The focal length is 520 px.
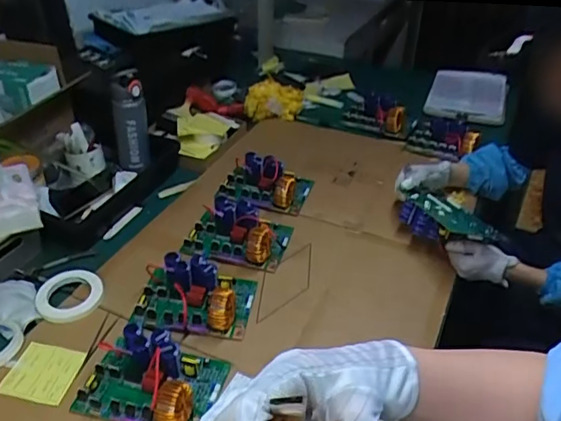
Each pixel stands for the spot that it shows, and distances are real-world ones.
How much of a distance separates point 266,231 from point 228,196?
19.3cm

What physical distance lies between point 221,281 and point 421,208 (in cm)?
40.4

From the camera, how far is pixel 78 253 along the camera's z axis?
1006mm

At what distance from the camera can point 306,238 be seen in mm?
1047

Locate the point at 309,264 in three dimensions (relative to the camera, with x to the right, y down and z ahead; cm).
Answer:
(5.4, 10.2, 98.4)

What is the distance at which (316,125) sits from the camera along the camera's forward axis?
1473mm

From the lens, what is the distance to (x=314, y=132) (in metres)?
1.46

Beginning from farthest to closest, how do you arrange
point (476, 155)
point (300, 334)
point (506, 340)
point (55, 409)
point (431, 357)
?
point (476, 155) → point (506, 340) → point (300, 334) → point (55, 409) → point (431, 357)

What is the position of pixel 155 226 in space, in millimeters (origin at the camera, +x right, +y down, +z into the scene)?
(-245, 32, 1015)

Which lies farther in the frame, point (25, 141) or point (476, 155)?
point (476, 155)

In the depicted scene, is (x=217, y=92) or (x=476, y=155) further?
(x=217, y=92)

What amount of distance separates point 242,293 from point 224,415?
0.62 m

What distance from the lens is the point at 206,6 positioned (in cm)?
148.2

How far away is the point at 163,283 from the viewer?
894mm

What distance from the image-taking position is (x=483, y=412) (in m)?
0.39

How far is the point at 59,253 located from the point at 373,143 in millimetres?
865

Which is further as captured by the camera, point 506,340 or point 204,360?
point 506,340

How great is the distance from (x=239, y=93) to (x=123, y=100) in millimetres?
483

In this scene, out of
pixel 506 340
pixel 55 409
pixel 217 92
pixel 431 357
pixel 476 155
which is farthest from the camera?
pixel 217 92

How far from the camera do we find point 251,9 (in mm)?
1486

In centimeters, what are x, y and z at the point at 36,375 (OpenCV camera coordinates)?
(-36.4, 24.7, 76.7)

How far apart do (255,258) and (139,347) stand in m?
0.28

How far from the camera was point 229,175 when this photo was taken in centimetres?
116.3
